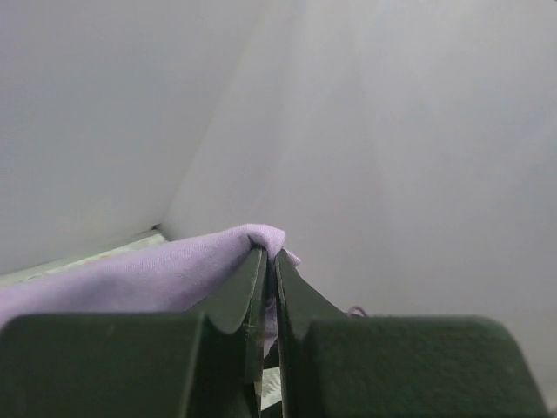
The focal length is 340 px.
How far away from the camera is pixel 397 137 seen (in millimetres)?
741

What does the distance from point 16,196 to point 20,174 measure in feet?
0.157

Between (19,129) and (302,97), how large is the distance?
0.569 m

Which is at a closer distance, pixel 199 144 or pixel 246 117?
pixel 246 117

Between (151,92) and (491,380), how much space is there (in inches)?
30.85

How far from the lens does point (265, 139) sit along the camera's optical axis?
87.7 centimetres

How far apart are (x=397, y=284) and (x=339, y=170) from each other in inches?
11.86

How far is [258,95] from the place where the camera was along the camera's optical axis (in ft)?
2.824

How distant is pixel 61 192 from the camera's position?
696mm

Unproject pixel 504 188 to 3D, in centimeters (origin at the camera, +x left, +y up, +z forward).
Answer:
(-46.3, 4.7, 67.1)

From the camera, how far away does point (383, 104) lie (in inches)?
29.13

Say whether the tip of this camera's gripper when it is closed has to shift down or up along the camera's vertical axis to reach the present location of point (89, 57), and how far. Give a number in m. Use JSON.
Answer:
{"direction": "up", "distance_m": 0.272}

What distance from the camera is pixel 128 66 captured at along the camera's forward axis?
62.6cm

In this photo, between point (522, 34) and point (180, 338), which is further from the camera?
point (522, 34)

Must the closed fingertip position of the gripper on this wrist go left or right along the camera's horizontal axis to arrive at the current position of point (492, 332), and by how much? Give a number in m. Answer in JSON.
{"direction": "right", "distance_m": 0.023}

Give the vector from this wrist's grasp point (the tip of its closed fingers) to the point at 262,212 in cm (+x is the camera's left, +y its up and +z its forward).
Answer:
(2.3, 1.6, 76.9)

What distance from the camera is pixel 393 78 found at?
719 mm

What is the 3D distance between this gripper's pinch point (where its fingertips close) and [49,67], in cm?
55.4

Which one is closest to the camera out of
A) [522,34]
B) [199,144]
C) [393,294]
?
[522,34]

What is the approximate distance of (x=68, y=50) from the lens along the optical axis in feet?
1.714

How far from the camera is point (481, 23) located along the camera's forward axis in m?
0.632

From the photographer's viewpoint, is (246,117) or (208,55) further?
(246,117)

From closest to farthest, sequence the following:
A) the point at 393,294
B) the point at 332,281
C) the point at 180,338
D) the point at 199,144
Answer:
the point at 180,338
the point at 393,294
the point at 332,281
the point at 199,144

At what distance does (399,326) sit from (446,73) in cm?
77.9

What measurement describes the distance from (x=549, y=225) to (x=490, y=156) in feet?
0.566

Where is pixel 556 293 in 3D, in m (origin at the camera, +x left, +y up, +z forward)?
(-0.567, -0.163, 0.672)

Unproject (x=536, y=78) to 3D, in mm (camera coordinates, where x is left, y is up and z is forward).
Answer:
(-479, 241, 610)
